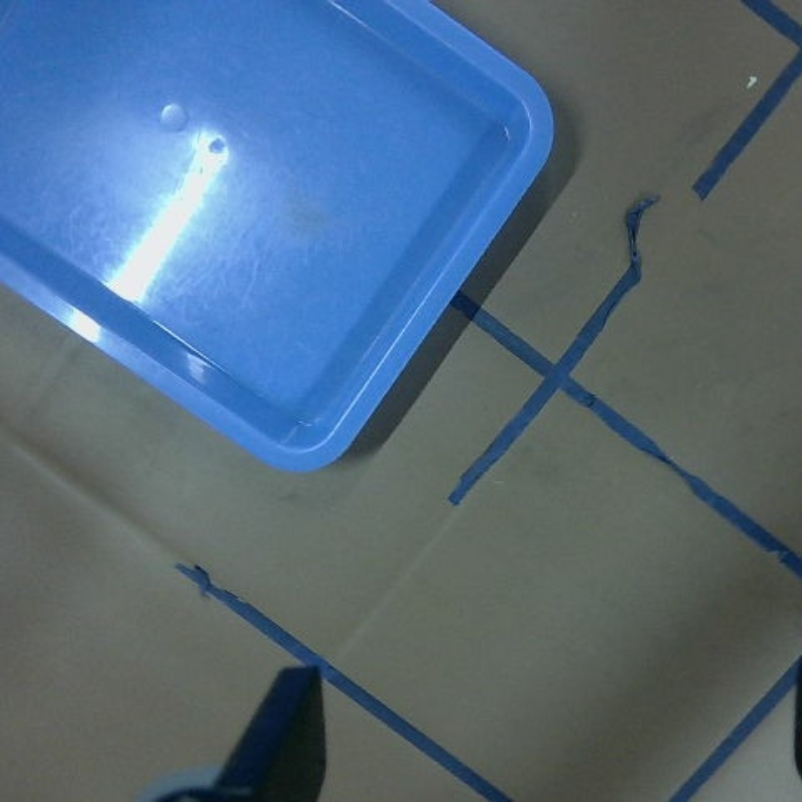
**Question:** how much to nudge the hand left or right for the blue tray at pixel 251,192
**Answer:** 0.160 meters left

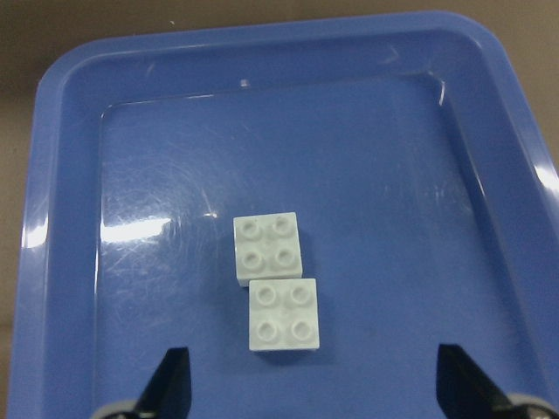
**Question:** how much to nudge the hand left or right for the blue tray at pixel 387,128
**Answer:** 0.053 meters right

